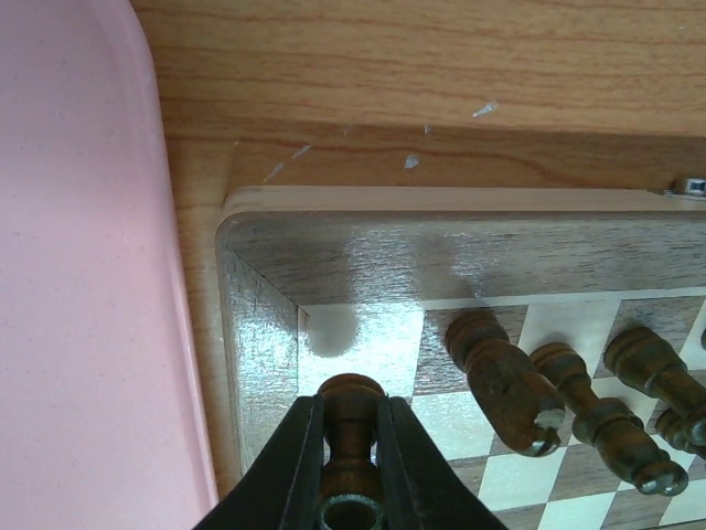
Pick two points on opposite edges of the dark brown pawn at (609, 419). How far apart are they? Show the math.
Real span ≈ 1.4 cm
Edge pixels: (585, 443), (625, 405)
Span in pixels = √((625 - 585)² + (443 - 405)²) = 55 px
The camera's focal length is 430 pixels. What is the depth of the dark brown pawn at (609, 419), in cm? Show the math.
Distance = focal length × real span / span in pixels = 430 × 1.4 / 55 = 10.9 cm
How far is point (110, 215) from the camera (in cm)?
11.1
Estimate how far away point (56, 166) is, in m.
0.103
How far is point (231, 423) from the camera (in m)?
0.120
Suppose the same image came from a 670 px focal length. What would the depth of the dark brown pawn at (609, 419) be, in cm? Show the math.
Distance = focal length × real span / span in pixels = 670 × 1.4 / 55 = 17.1 cm
